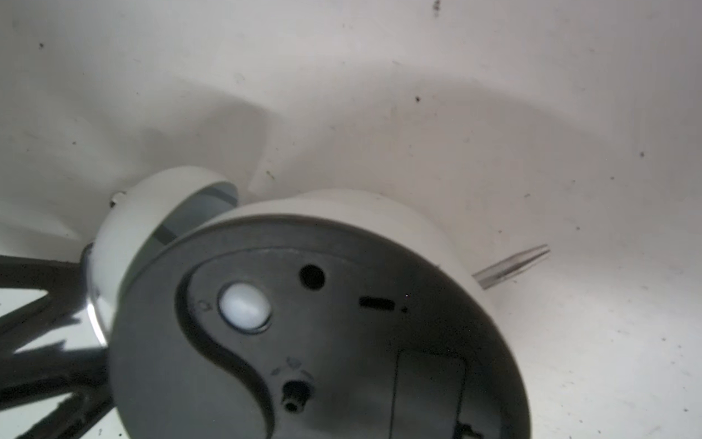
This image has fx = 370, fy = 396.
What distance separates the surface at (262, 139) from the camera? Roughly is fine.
Approximately 13 centimeters.

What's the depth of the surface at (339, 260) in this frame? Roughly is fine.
Approximately 8 centimeters.

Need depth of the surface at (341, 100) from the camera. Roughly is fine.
Approximately 12 centimeters.

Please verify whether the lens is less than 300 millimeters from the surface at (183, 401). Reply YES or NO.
YES.

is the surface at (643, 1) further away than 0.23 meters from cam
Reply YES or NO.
NO.

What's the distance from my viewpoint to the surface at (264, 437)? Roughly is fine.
Approximately 10 centimeters.

